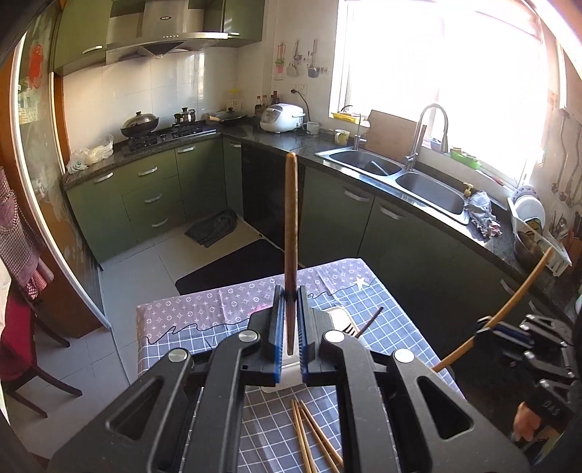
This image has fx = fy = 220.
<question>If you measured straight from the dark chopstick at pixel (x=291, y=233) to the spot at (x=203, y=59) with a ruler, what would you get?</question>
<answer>around 2.32 metres</answer>
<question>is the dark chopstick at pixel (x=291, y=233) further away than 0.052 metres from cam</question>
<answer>yes</answer>
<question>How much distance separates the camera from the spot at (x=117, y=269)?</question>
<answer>around 1.39 metres</answer>
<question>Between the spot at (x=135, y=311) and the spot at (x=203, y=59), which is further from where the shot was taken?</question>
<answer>the spot at (x=203, y=59)</answer>
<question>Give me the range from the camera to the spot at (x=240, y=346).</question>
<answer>around 0.07 metres</answer>
